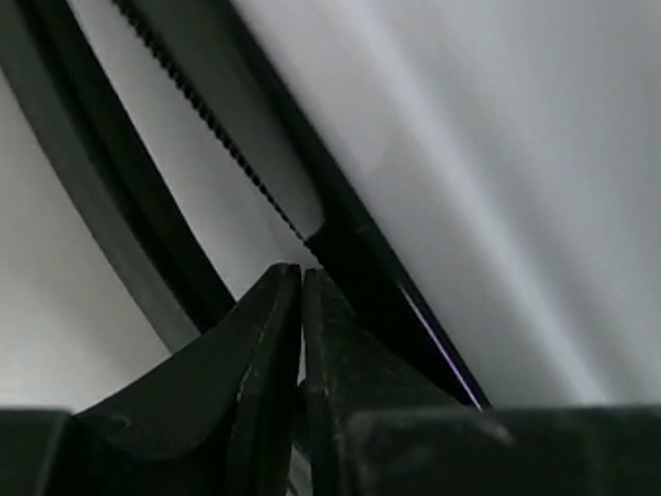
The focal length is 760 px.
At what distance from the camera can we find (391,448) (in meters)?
0.035

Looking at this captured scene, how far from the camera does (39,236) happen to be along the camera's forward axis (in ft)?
0.615

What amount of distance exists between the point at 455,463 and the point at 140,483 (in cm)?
2.3

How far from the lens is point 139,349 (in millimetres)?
204

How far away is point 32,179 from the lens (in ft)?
0.612

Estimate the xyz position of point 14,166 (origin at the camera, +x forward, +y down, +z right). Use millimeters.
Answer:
(184, -20, -78)

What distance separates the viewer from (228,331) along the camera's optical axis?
0.356 feet

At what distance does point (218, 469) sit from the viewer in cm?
7.4

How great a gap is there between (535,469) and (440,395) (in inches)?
1.95

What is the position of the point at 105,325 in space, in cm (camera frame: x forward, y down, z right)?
(19.8, 2.0, -5.9)

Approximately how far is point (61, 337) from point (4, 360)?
15 millimetres

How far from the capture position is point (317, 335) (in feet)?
0.354

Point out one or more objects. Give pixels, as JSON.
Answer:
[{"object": "zipper track", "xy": [177, 74]}]

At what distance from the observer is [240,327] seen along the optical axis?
0.360 ft
